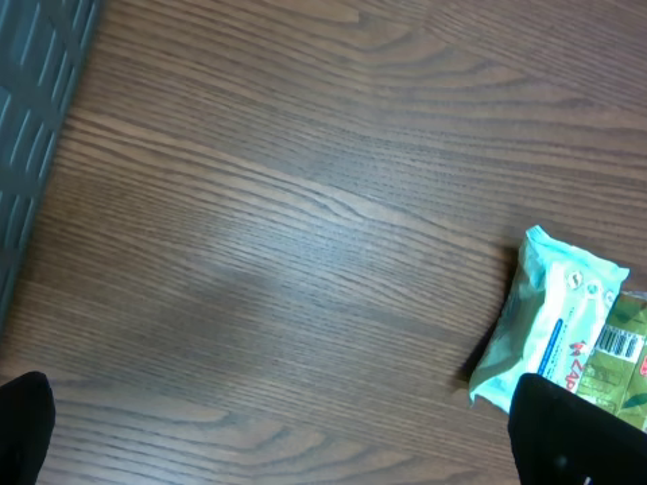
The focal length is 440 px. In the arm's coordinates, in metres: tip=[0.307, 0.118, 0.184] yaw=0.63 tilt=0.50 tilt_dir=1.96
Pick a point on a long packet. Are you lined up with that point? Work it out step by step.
Long packet: at (566, 282)
Where the gripper would land: (233, 302)
Offset right in the picture ~ 0.212 m
Offset up in the picture ~ 0.016 m
Picture right, in the arm's axes = (cos(yaw), sin(yaw)) = (cos(0.63), sin(0.63)) = (0.808, 0.589)
Picture up, in the arm's axes = (-sin(yaw), cos(yaw)) = (-0.589, 0.808)
Move = offset right * picture right + offset up * picture up = 0.212 * (0.808, 0.589) + 0.016 * (-0.589, 0.808) = (0.162, 0.138) m
New position = tip + move = (0.307, 0.118) + (0.162, 0.138) = (0.469, 0.256) m
Length of the move = sqrt(0.162**2 + 0.138**2) = 0.213 m
Lined up (within 0.02 m)? 0.213 >= 0.02, so no
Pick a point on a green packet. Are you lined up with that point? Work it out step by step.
Green packet: at (642, 381)
Where the gripper would land: (233, 302)
Offset right in the picture ~ 0.274 m
Offset up in the picture ~ -0.051 m
Picture right, in the arm's axes = (cos(yaw), sin(yaw)) = (cos(0.63), sin(0.63)) = (0.808, 0.589)
Picture up, in the arm's axes = (-sin(yaw), cos(yaw)) = (-0.589, 0.808)
Move = offset right * picture right + offset up * picture up = 0.274 * (0.808, 0.589) + (-0.051) * (-0.589, 0.808) = (0.251, 0.120) m
New position = tip + move = (0.307, 0.118) + (0.251, 0.120) = (0.558, 0.238) m
Length of the move = sqrt(0.251**2 + 0.120**2) = 0.278 m
Lined up (within 0.02 m)? 0.278 >= 0.02, so no
